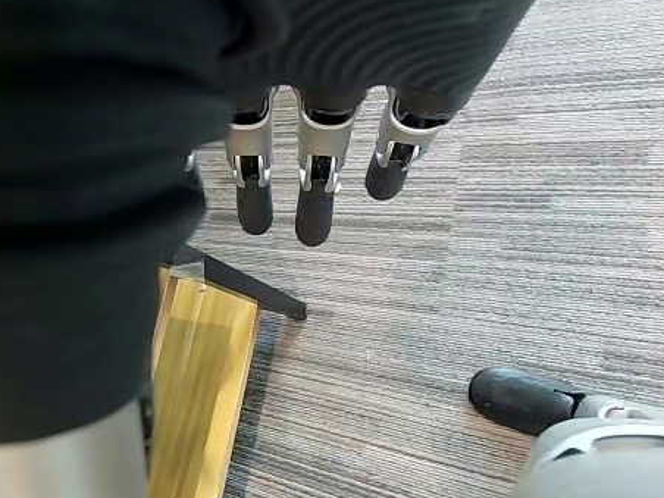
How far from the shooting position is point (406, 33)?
0.219 ft

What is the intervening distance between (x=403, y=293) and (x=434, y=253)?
0.220 feet

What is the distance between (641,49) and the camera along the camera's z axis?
599 mm

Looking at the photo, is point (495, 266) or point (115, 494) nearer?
point (115, 494)

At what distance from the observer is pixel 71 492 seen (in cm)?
5.5

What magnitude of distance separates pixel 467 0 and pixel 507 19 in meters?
0.014

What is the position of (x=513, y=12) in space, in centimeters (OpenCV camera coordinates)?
(2.7, -3.6, 7.1)

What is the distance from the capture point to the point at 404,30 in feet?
0.217

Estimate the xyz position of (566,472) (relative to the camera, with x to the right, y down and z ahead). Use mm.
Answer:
(78, 75, 160)

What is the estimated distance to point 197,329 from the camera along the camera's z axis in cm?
55.7

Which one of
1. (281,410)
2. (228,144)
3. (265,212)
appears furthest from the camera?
(281,410)

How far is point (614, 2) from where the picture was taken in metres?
0.625

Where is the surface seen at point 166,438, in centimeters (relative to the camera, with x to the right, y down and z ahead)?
(-20.3, 23.4, 53.1)

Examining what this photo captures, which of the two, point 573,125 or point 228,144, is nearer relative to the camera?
point 228,144

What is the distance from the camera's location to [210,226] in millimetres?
751

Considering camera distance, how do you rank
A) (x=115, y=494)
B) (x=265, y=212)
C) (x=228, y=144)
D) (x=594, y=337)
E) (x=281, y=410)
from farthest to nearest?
(x=281, y=410)
(x=594, y=337)
(x=265, y=212)
(x=228, y=144)
(x=115, y=494)

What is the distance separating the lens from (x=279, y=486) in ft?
1.975

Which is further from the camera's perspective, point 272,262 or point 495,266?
point 272,262

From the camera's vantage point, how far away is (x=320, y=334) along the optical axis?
0.637 metres

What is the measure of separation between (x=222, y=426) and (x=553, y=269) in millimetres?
444

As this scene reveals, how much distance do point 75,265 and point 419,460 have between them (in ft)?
1.926

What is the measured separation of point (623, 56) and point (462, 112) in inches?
7.78

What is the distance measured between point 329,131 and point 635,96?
2.002 ft
